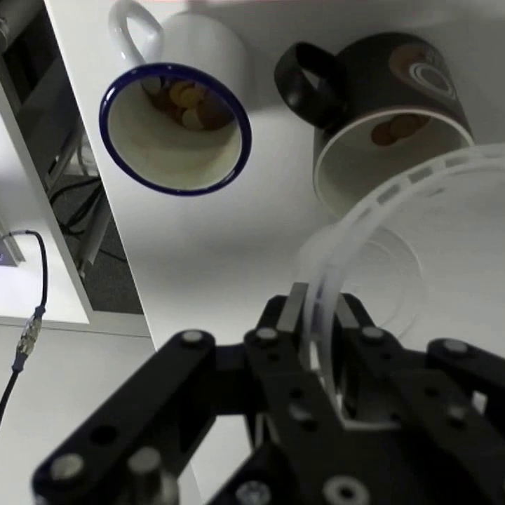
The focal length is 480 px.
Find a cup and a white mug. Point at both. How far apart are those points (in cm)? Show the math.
Cup: at (381, 106), depth ≈ 25.2 cm
White mug: at (176, 134), depth ≈ 35.6 cm
Difference across the image ≈ 11.6 cm
Depth difference = 35.6 - 25.2 = 10.4 cm
Total distance = √(difference across the image² + depth difference²) = √(11.6² + 10.4²) = 15.6 cm
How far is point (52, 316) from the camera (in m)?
0.924
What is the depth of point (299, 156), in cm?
39.1
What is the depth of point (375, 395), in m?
0.110
